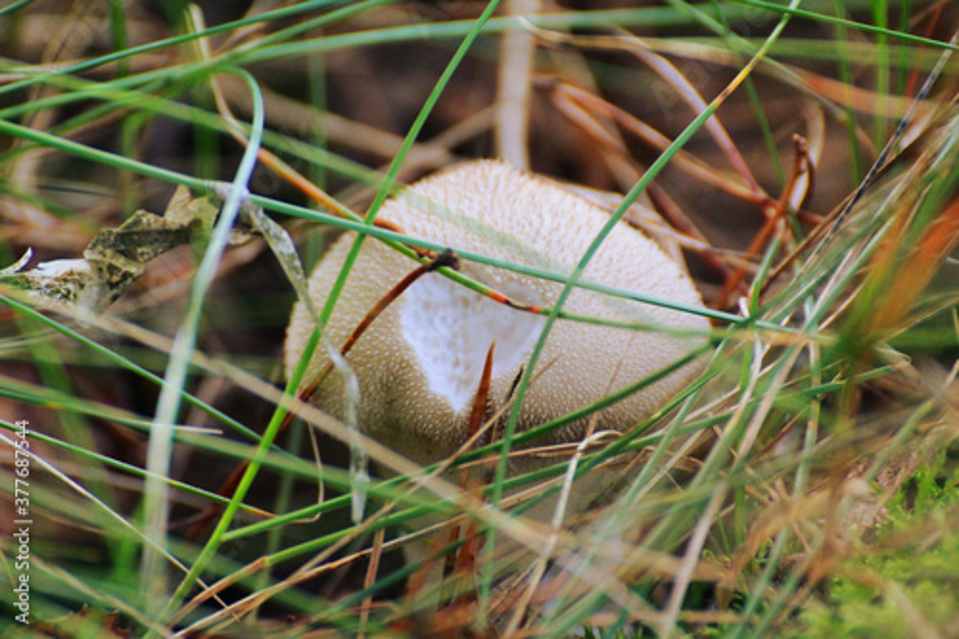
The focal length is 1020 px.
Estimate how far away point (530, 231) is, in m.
0.116
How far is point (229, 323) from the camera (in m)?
0.165
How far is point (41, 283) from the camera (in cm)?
10.8
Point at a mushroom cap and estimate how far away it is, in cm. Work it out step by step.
Location: (467, 323)
Opposite edges: (290, 331), (701, 300)
Span in pixels = √((701 - 290)² + (331 - 300)²) = 412 px
Actual span ≈ 4.7 cm
Depth = focal length · actual span / span in pixels = 1020 · 4.7 / 412 = 11.6 cm
